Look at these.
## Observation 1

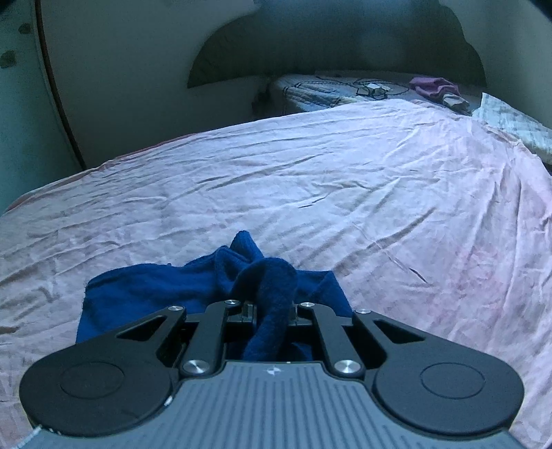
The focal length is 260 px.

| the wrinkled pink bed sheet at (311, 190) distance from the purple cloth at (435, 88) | 37 inches |
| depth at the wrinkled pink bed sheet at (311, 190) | 12 inches |
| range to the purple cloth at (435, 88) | 31 inches |
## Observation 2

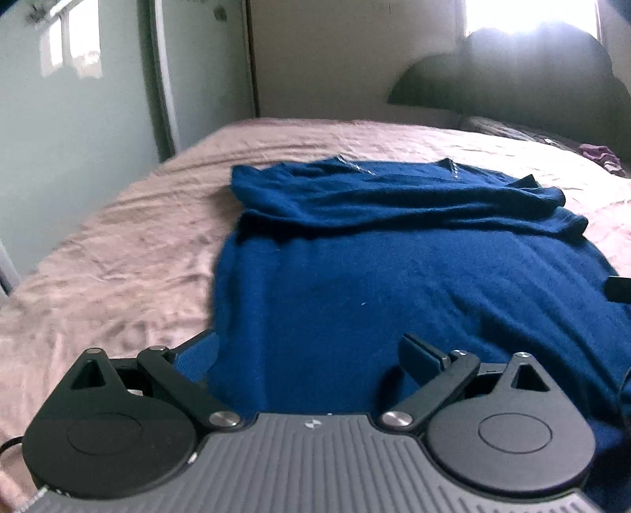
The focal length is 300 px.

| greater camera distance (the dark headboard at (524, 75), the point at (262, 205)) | the dark headboard at (524, 75) |
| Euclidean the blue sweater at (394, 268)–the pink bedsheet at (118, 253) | 11 inches |
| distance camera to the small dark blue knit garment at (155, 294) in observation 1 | 7 inches |
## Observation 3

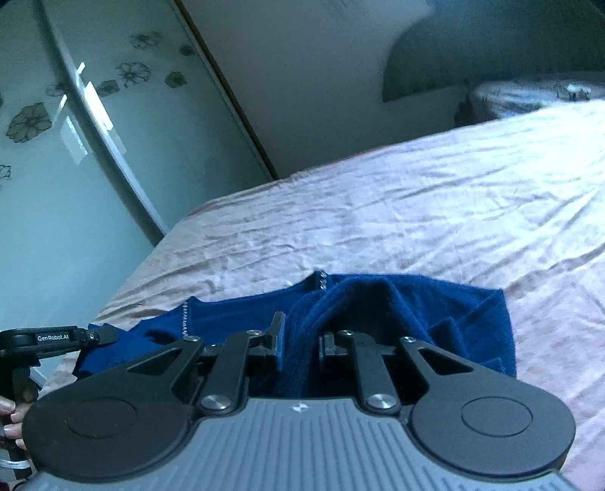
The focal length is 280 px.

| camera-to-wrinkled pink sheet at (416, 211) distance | 12 inches |
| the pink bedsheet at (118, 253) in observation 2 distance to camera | 10 inches |
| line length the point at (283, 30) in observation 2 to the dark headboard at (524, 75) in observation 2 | 53 inches |
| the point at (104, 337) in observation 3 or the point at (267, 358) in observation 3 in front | the point at (267, 358) in observation 3 |
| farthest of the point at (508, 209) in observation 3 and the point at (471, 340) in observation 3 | the point at (508, 209) in observation 3 |
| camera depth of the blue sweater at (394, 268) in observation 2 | 9 inches |
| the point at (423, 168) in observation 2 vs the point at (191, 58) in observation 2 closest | the point at (423, 168) in observation 2 |
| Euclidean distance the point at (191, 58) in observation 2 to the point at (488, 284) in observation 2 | 48 inches |
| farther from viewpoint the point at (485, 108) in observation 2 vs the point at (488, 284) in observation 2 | the point at (485, 108) in observation 2 |
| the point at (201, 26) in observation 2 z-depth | 34 inches |
